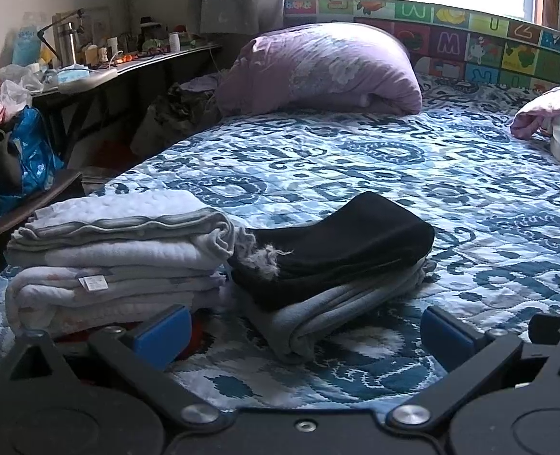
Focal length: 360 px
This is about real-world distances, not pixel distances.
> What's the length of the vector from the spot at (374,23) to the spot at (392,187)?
43.5 in
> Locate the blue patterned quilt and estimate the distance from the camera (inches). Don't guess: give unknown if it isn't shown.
(352,167), 29.8 in
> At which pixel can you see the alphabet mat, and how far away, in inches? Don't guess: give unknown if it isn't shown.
(472,37), 49.1 in
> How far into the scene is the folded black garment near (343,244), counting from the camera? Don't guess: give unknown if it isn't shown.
15.9 in
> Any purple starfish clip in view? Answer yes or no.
No
